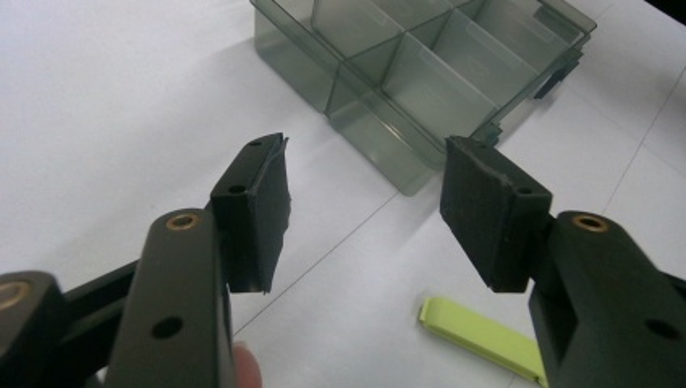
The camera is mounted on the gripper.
Give me the depth of the surface at x=654, y=89. (Unit: mm)
Answer: 308
Depth of the surface at x=491, y=337 from the viewer (mm)?
Answer: 144
Of the surface at x=4, y=183 and the surface at x=177, y=105, which is a longer way from the camera?
Answer: surface at x=177, y=105
Depth reading at the surface at x=194, y=34 (mm)?
Answer: 201
From the camera's point of view, is the surface at x=392, y=254 more than 70 mm away?
Answer: Yes
how far is it the surface at x=392, y=254 to the surface at x=177, y=105
(Unit: mm)
Answer: 128
Find the distance between the surface at x=491, y=337 and the surface at x=654, y=89. (Unit: mm)
Answer: 309
